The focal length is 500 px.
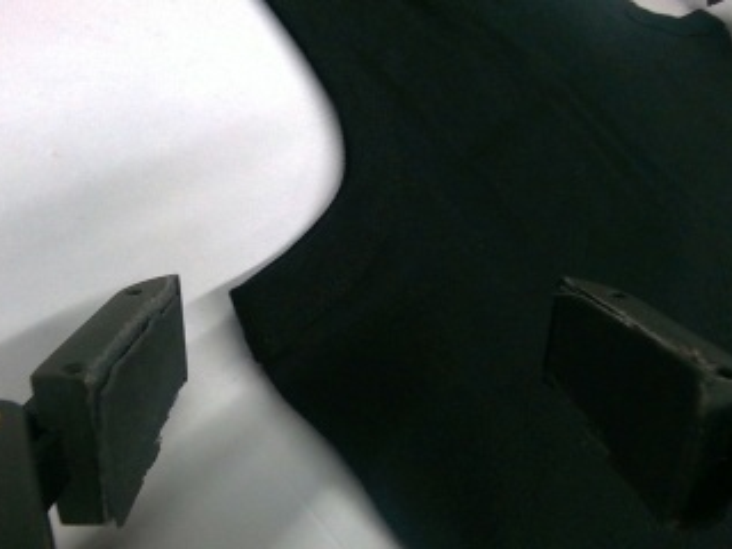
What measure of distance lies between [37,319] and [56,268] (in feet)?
0.042

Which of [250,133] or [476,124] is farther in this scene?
[476,124]

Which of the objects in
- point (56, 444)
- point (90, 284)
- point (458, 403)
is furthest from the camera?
point (458, 403)

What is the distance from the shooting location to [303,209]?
0.144 metres

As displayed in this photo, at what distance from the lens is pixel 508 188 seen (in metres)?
0.181

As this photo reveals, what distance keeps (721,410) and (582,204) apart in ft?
0.454

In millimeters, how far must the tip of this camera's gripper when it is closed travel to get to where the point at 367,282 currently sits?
23

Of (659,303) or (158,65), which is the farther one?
(659,303)

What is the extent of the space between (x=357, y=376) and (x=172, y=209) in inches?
2.55

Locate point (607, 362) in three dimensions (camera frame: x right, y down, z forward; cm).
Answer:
(3.9, 1.4, 8.4)

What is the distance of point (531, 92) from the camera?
8.54 inches

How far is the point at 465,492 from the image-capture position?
12.3 centimetres

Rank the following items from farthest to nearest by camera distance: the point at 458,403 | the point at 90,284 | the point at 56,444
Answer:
the point at 458,403 → the point at 90,284 → the point at 56,444

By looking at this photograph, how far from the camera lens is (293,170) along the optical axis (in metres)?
0.149

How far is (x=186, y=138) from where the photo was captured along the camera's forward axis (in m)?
0.138

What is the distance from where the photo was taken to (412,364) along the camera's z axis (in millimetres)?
132

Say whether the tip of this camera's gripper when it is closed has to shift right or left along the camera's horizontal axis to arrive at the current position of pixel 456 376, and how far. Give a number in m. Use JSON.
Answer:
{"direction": "right", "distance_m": 0.025}

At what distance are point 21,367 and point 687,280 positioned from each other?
0.220 m

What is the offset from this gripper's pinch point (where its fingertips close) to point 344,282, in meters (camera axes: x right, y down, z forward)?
(-0.006, -0.005, 0.019)

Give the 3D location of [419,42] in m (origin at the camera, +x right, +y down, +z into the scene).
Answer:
(0.021, -0.093, 0.200)

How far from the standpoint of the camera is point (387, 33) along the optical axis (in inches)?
7.66

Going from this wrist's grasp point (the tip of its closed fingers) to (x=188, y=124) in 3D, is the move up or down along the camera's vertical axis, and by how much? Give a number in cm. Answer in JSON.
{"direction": "up", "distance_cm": 5.1}

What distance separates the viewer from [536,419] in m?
0.142

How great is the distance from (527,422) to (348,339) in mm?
56

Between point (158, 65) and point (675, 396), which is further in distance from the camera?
point (158, 65)

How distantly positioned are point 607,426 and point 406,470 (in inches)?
2.00

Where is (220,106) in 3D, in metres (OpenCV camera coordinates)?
(-0.045, -0.052, 0.149)
